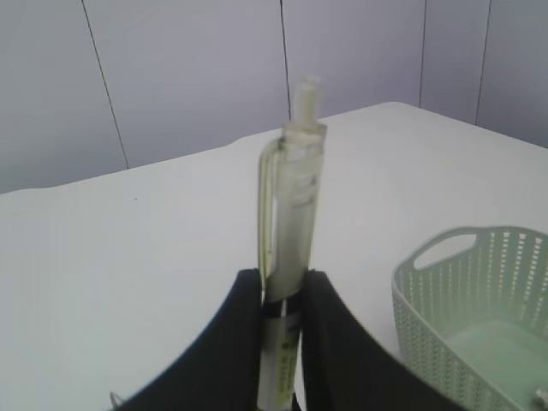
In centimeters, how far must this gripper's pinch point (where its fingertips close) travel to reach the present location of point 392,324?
30.9

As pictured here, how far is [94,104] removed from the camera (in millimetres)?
819

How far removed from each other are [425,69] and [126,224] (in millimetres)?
902

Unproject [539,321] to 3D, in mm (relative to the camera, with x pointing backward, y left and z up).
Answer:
(-362, -225, -111)

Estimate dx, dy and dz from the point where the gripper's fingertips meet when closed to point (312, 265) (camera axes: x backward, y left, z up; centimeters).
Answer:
(-36.3, -4.2, -5.3)

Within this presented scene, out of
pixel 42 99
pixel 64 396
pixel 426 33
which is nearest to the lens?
pixel 64 396

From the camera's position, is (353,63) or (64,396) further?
(353,63)

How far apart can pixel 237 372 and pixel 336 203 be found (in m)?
0.541

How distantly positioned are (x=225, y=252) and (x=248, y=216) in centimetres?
8.8

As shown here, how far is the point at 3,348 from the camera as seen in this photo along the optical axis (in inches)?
16.02

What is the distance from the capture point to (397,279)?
0.319 metres

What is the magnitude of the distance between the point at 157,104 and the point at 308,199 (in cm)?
82.8

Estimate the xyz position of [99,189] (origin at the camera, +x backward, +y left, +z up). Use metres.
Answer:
(-0.710, 0.293, 0.002)

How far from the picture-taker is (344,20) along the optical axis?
97.6 centimetres

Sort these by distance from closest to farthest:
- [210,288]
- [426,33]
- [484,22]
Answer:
[210,288]
[484,22]
[426,33]

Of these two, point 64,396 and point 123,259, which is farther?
point 123,259

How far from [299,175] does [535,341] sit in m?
0.363

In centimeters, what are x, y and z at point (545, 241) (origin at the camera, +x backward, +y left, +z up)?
(-34.8, -22.1, -4.1)

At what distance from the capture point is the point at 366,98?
109.2 cm

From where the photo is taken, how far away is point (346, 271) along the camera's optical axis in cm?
46.6

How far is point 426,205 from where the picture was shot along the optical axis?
578 mm

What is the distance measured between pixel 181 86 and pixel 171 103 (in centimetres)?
4.1

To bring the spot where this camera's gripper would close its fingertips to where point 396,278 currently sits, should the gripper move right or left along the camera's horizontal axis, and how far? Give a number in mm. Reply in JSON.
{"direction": "right", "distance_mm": 90}

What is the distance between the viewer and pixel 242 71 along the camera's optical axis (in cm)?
92.0

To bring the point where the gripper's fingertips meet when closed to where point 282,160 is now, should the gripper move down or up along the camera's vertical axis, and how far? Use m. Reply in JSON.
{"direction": "up", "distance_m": 0.039}

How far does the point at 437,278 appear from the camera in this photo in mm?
353

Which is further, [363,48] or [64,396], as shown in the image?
[363,48]
